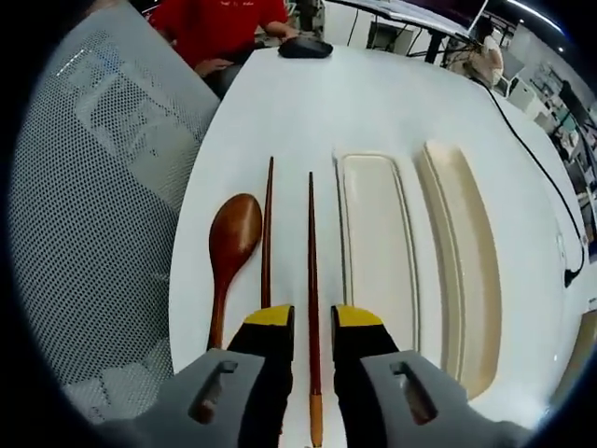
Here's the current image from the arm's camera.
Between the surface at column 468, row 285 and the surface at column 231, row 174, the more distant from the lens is the surface at column 231, row 174.
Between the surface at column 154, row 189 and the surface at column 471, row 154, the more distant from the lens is the surface at column 471, row 154.
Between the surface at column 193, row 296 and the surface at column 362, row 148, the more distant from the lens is the surface at column 362, row 148.
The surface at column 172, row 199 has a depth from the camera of 16.8 centimetres.
